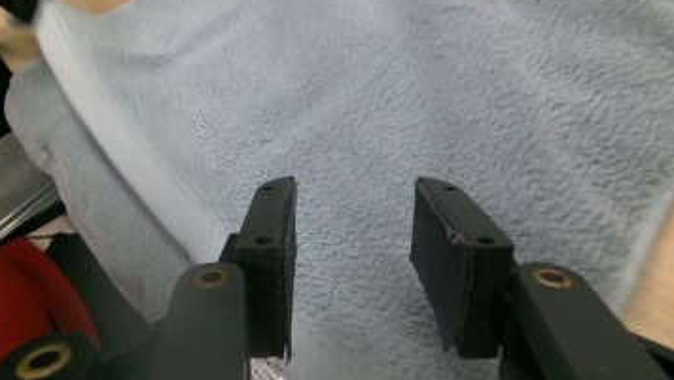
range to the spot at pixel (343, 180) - 20 cm
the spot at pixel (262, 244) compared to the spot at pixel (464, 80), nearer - the spot at pixel (262, 244)
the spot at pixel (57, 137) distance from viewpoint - 24 cm
